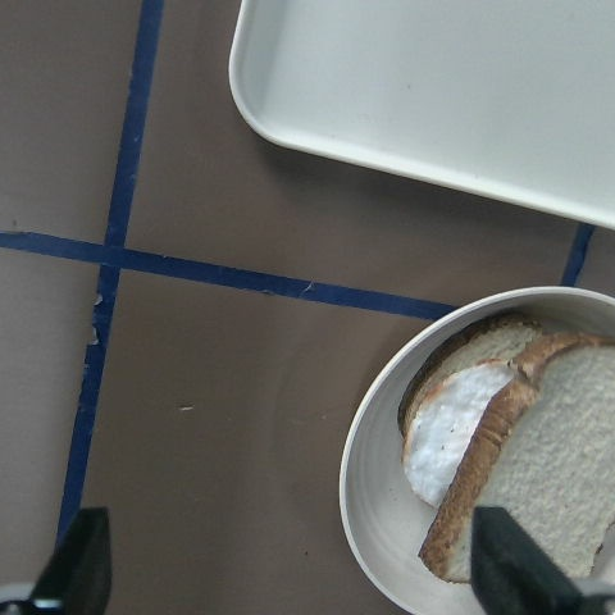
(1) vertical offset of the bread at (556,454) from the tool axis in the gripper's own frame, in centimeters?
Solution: Move 3 centimetres down.
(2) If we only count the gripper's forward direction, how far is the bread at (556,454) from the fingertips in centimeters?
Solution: Around 13 centimetres to go.
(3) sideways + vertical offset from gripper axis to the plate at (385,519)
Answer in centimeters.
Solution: Move 7 centimetres right and 8 centimetres down.
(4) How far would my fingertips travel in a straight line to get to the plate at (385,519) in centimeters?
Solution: About 20 centimetres.
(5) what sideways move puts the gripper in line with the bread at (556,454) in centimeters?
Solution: It comes to 14 centimetres right.
